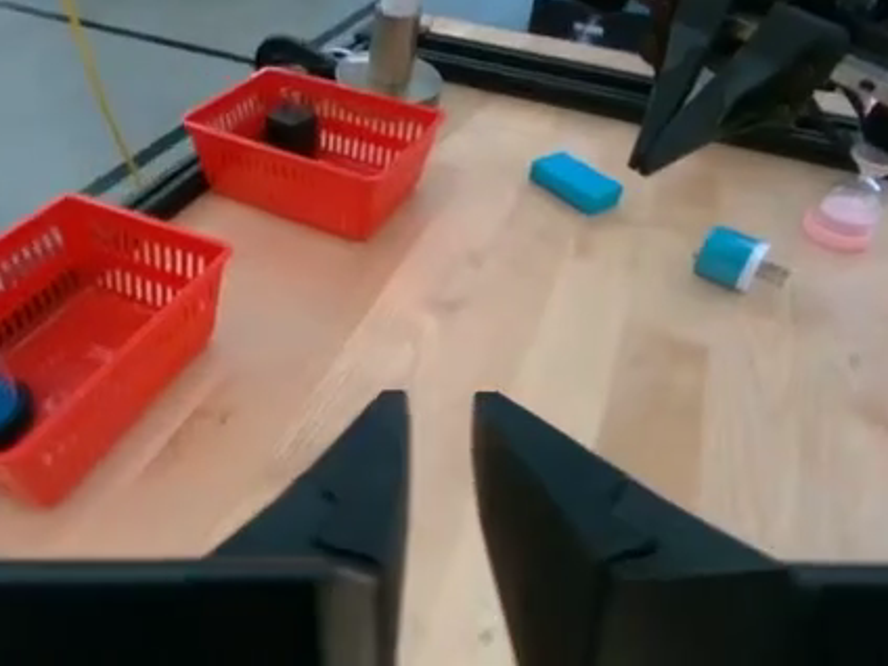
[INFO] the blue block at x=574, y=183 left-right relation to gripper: right
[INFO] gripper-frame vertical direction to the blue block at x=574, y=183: down
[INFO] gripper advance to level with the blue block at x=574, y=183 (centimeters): 39.2
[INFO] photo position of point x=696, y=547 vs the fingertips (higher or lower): lower
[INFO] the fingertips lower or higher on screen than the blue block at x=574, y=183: lower
